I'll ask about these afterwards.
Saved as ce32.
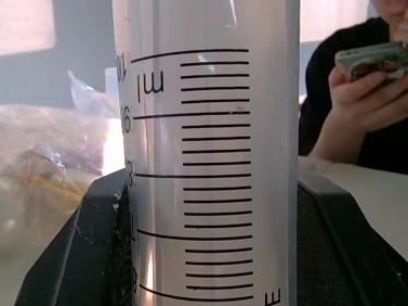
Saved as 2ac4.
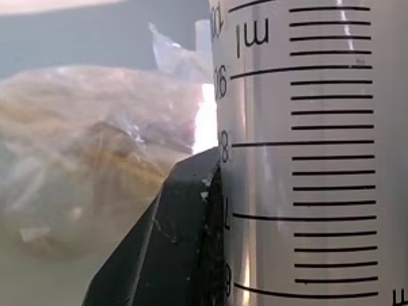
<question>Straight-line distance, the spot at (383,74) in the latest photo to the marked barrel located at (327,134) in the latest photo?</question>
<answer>roughly 12 mm</answer>
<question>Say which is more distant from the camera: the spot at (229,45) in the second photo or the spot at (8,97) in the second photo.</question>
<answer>the spot at (8,97) in the second photo</answer>
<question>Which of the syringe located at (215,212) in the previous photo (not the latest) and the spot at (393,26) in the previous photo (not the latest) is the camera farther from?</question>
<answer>the spot at (393,26) in the previous photo (not the latest)</answer>
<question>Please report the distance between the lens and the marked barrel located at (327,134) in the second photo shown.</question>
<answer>roughly 77 mm</answer>
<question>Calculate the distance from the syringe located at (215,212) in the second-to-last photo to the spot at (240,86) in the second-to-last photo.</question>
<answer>roughly 23 mm</answer>
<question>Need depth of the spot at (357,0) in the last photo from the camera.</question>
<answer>roughly 76 mm</answer>
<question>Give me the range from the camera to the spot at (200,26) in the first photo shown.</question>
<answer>roughly 76 mm</answer>
